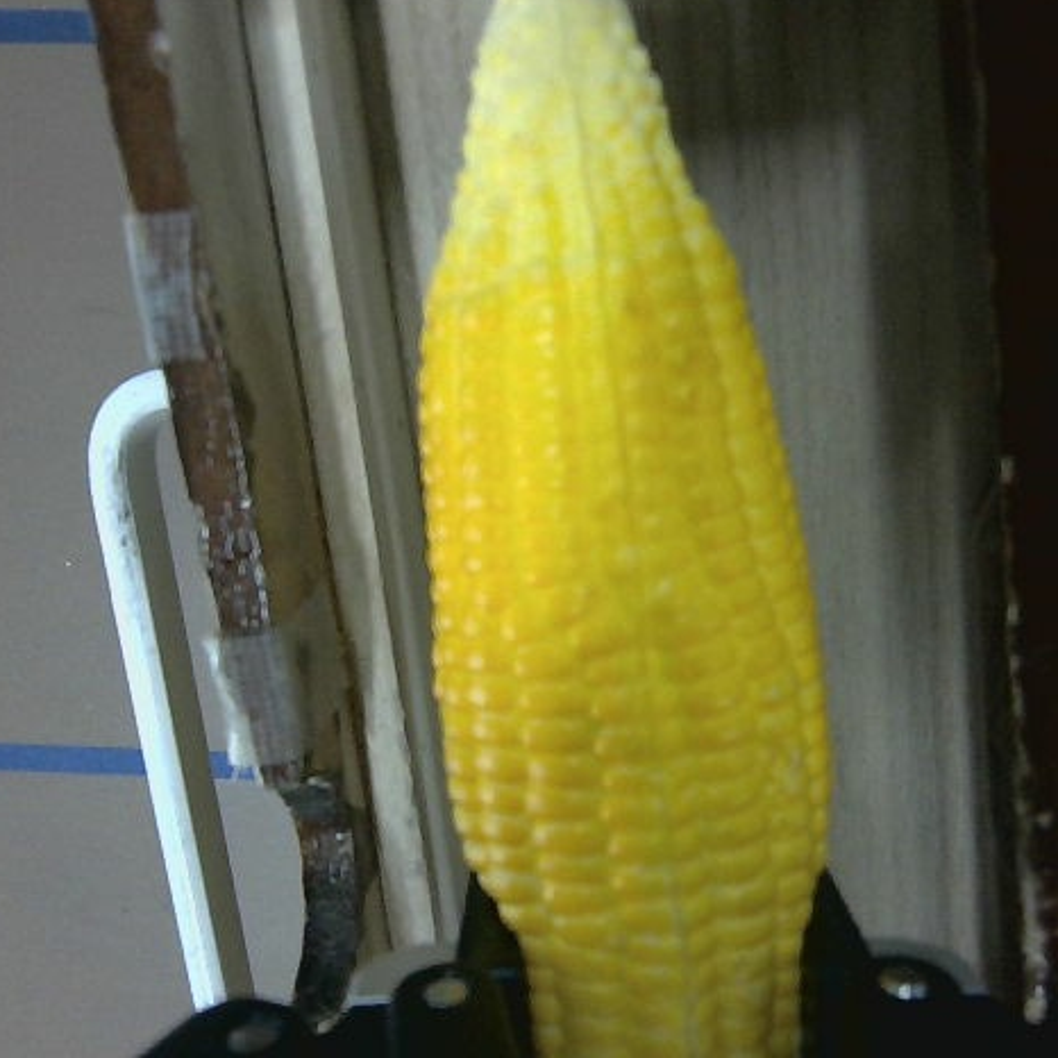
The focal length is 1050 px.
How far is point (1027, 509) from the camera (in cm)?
12.9
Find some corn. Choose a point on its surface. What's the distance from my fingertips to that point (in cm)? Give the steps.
Where the fingertips would meet: at (641, 894), depth ≈ 16.0 cm
Corn: at (627, 661), depth ≈ 11.6 cm
Ahead = object depth - fingertip depth = 11.6 - 16.0 = -4.4 cm
Right of the fingertips ≈ -0.5 cm
Down from the fingertips ≈ -4.1 cm
Straight-line distance = sqrt(ahead^2 + right^2 + down^2) = sqrt((-4.4)^2 + (-0.5)^2 + (-4.1)^2) = 6.0 cm
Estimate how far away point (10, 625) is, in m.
0.358
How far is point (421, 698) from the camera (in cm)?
19.0
